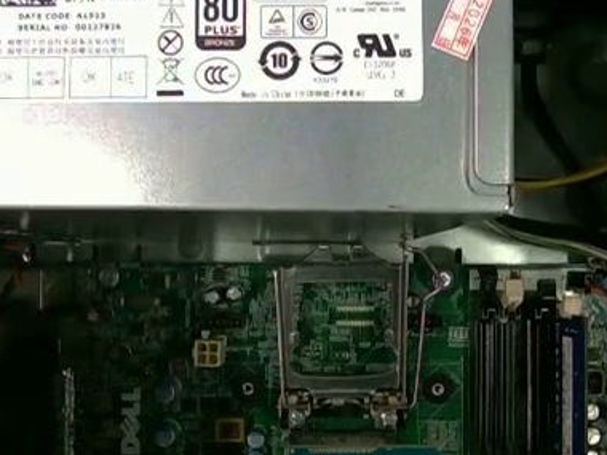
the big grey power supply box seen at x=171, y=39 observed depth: 11.3 cm
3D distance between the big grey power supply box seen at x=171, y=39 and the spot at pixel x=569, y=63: 20.5 cm
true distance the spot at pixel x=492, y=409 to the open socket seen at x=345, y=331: 6.4 cm
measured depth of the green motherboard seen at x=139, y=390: 25.0 cm
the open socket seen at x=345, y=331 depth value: 24.9 cm
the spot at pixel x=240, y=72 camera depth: 11.2 cm
